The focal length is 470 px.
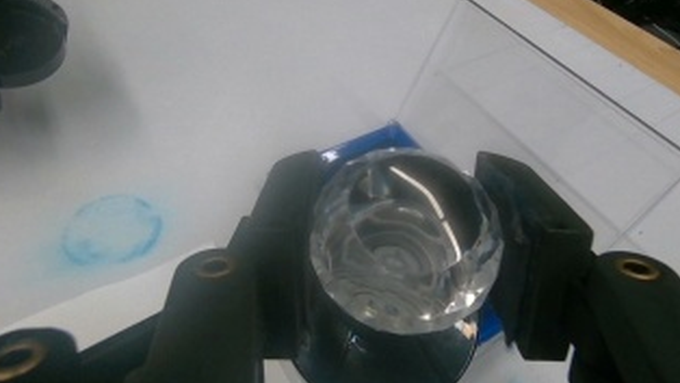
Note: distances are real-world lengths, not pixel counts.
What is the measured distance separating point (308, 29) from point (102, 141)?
0.18m

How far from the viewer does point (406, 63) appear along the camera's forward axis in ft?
1.16

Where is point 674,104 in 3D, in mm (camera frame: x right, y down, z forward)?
(250, -65, 337)

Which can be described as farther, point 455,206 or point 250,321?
point 455,206

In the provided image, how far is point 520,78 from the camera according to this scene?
0.22 metres

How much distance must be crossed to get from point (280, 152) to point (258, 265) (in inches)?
8.44

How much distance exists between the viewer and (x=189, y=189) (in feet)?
0.88

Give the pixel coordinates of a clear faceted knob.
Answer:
(403,236)

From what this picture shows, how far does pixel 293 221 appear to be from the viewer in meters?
0.08

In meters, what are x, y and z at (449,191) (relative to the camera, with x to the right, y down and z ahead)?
(0.021, 0.000, 0.091)

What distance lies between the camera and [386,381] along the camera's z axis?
0.10m

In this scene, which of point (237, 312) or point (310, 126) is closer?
point (237, 312)

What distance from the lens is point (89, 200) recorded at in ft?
0.86

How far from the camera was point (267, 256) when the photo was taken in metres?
0.08

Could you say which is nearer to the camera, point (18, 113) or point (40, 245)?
point (40, 245)

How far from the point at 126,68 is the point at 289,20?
131mm

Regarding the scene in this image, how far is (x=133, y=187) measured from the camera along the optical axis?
0.27 metres

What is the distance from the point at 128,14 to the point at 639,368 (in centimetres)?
41.7
